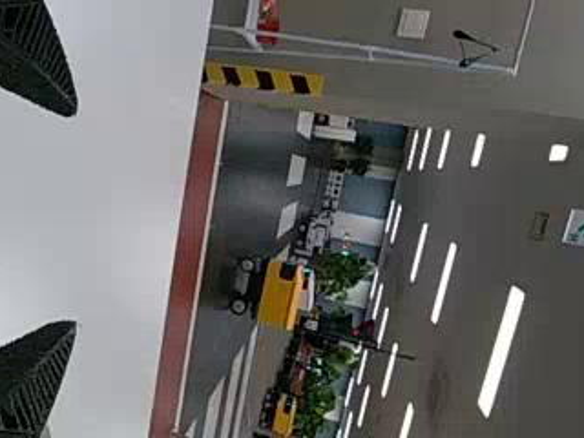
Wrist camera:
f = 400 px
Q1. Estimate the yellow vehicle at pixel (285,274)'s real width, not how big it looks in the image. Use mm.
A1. Somewhere near 421 mm.

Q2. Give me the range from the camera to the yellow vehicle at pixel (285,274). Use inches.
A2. The camera is 171.0 in from the yellow vehicle at pixel (285,274).

